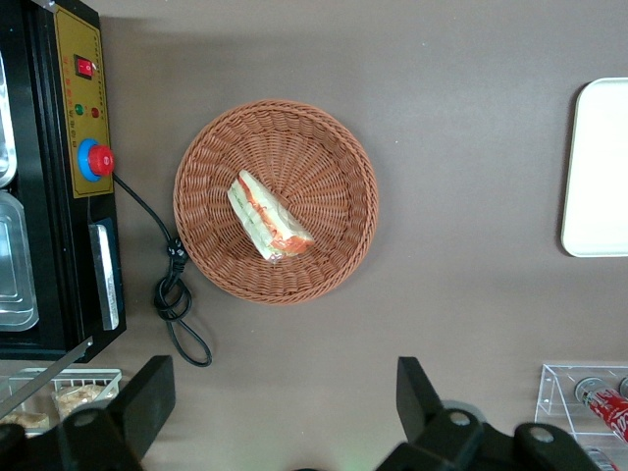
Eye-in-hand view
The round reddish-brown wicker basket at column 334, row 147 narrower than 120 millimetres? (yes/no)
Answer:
no
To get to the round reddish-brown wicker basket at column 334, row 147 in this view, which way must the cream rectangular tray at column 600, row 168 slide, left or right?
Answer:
left
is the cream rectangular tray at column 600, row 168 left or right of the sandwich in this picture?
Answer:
right
